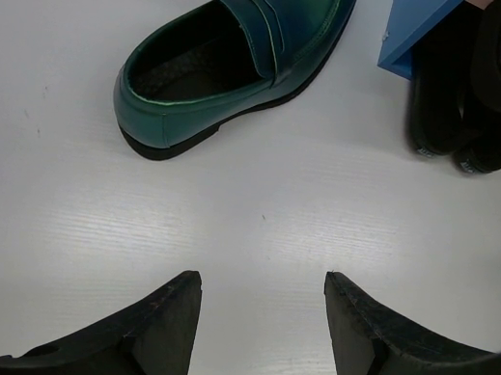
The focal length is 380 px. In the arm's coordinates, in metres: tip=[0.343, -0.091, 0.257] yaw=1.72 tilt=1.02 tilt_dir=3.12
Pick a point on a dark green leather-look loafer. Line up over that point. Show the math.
Dark green leather-look loafer: pixel (234, 58)
Where the gripper would land: (209, 278)
Offset right in the picture ≈ 0.017 m
Offset up in the picture ≈ 0.212 m
Picture right, in the arm's axes = (cos(yaw), sin(yaw)) = (cos(1.72), sin(1.72)) = (-0.149, 0.989)
Picture up, in the arm's axes = (-sin(yaw), cos(yaw)) = (-0.989, -0.149)
Move = offset right × picture right + offset up × picture up = 0.017 × (-0.149, 0.989) + 0.212 × (-0.989, -0.149) = (-0.212, -0.015) m
New position = tip + move = (0.343, -0.091) + (-0.212, -0.015) = (0.131, -0.106) m
Length of the move = √((-0.212)² + (-0.015)²) = 0.213 m
Already lined up (within 0.02 m)? 0.213 ≥ 0.02, so no
